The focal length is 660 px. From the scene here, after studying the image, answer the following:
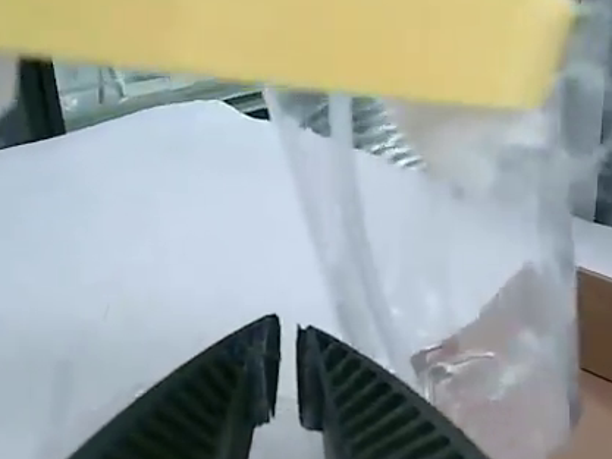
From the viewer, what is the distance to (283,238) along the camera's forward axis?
1.543 ft

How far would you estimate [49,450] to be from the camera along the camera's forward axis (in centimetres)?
28.1

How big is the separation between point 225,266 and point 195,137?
0.280 metres

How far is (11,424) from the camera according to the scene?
0.969 ft

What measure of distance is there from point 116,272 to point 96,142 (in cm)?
27.0

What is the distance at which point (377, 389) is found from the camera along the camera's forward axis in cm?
11.5

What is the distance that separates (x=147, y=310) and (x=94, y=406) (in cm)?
8.5

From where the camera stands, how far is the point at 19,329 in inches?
14.33

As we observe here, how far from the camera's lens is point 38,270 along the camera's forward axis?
424mm

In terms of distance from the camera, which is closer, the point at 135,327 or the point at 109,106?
the point at 135,327

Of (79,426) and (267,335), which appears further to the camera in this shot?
(79,426)

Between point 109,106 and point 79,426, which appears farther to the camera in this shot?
point 109,106

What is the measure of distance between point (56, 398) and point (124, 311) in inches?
3.04

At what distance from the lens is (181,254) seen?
44.5 cm

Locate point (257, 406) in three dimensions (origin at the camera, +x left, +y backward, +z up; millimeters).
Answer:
(9, -123, -33)

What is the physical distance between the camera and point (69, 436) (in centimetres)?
28.9

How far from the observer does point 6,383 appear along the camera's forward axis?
1.056 feet

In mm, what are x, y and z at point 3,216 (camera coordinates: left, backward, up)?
(223, -499, 9)

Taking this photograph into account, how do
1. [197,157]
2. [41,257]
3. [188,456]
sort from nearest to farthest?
[188,456]
[41,257]
[197,157]

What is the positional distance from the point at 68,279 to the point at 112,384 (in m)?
0.117

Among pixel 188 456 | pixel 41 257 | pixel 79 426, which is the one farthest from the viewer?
pixel 41 257

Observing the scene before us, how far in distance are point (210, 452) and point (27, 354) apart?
27.9 cm

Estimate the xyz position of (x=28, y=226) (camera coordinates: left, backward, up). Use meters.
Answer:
(0.198, -0.483, 0.002)
